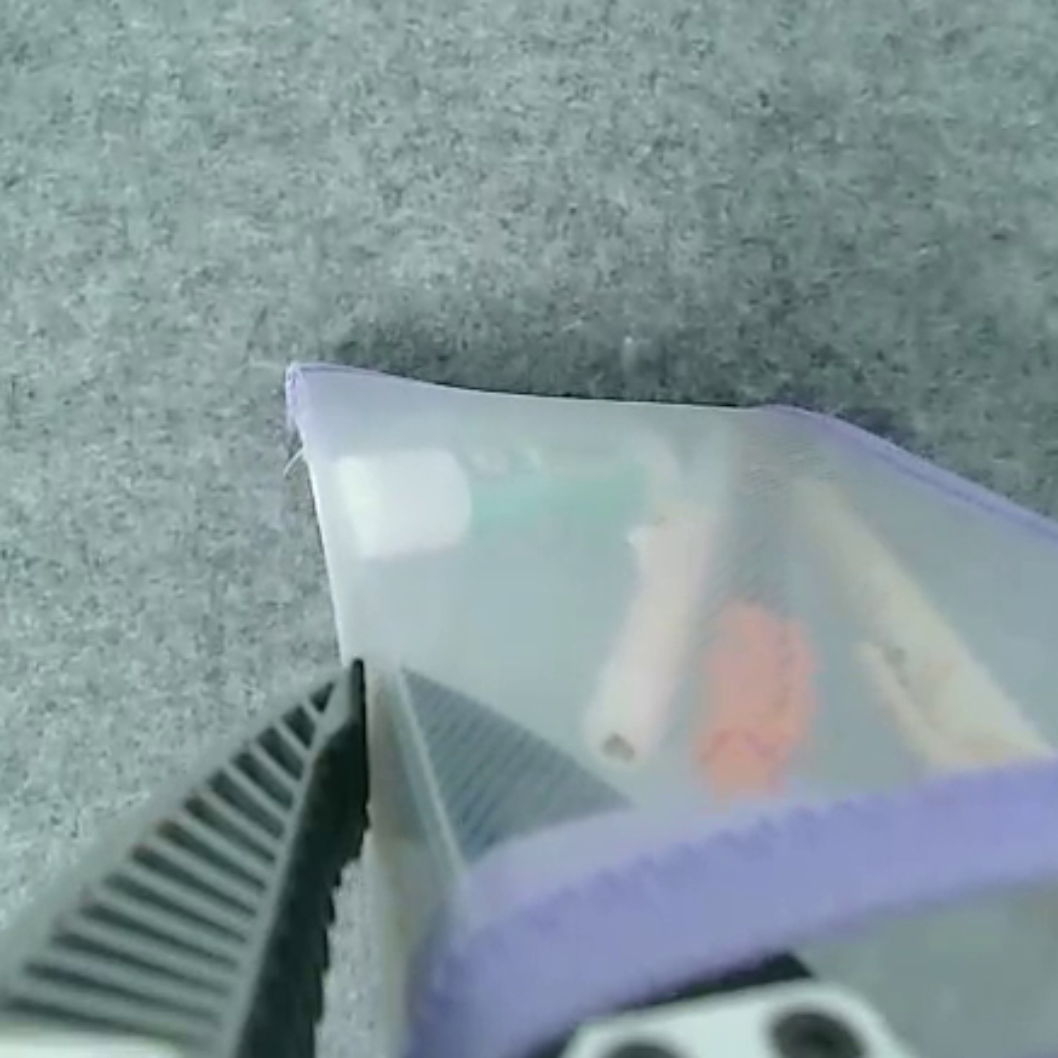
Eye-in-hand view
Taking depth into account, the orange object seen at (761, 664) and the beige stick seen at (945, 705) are 3.7 centimetres apart.
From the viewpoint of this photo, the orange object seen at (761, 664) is 23.3 centimetres away.
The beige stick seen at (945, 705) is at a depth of 22.3 centimetres.
